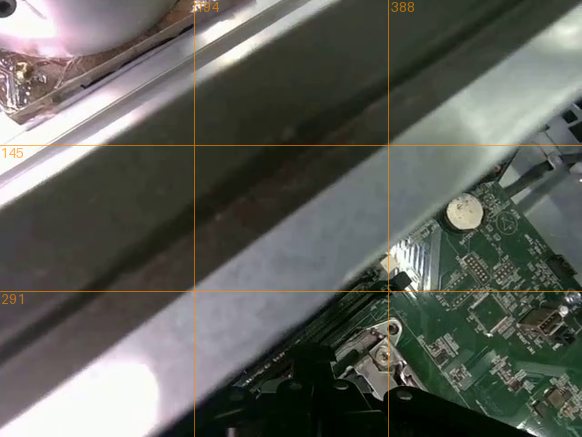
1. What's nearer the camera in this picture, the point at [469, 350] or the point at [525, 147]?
point at [469, 350]
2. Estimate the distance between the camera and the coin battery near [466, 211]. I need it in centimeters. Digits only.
18.6
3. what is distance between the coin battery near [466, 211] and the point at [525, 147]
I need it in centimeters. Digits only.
7.7
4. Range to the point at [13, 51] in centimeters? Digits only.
19.4
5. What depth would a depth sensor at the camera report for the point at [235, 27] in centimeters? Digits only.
21.8
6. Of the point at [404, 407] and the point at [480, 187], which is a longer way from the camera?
point at [480, 187]
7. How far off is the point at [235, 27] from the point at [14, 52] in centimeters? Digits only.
12.3
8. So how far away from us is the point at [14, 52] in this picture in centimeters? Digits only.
19.4
